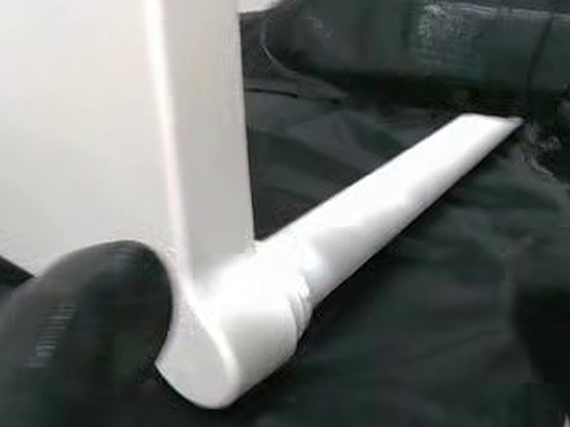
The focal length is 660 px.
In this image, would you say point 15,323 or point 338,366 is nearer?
point 15,323

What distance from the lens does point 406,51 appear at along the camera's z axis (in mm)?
132

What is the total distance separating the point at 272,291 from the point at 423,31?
133 millimetres

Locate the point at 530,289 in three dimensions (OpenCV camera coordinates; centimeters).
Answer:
(3.5, 1.1, 9.5)

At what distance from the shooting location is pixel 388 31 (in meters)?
0.13

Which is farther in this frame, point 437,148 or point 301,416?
point 437,148

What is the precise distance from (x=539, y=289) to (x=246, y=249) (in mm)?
157

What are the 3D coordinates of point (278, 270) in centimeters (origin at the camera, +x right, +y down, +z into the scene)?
(-0.2, 2.1, 24.7)

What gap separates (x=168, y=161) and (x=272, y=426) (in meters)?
0.10

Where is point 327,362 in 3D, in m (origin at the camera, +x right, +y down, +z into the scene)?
(0.016, 0.057, 0.255)

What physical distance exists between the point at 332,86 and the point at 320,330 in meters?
0.15

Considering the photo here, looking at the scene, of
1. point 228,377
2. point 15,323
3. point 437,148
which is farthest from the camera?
point 437,148

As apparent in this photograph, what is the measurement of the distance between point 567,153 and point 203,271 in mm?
125

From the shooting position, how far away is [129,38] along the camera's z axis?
7.47 inches

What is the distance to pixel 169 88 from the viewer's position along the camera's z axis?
19.4 centimetres

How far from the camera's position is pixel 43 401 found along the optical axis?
0.07 meters

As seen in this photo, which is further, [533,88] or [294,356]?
[294,356]

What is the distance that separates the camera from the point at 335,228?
27.6 cm

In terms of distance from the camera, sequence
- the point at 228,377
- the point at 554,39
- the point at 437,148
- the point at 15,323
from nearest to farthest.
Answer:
1. the point at 15,323
2. the point at 554,39
3. the point at 228,377
4. the point at 437,148

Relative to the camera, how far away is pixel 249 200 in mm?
236

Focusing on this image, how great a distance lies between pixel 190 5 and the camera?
191mm

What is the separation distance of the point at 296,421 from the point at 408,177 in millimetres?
136

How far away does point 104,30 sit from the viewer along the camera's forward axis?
7.66 inches
